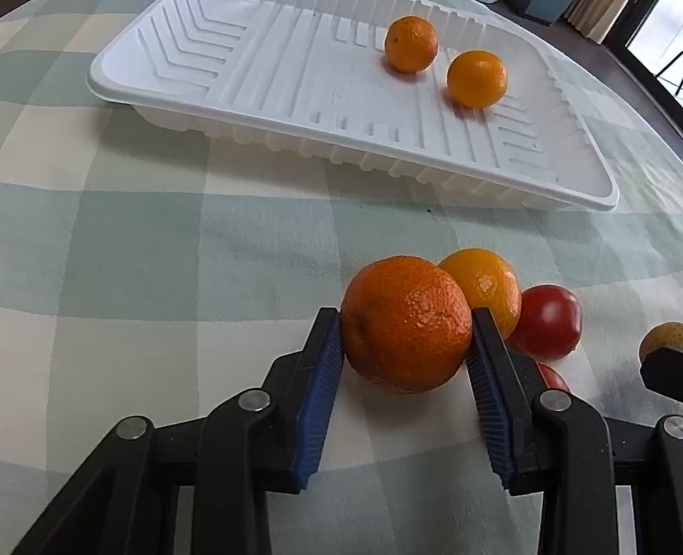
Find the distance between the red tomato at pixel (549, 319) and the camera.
143 mm.
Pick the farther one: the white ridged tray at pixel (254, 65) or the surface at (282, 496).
The white ridged tray at pixel (254, 65).
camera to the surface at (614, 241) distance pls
211 mm.
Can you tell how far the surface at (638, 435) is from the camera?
67 mm.
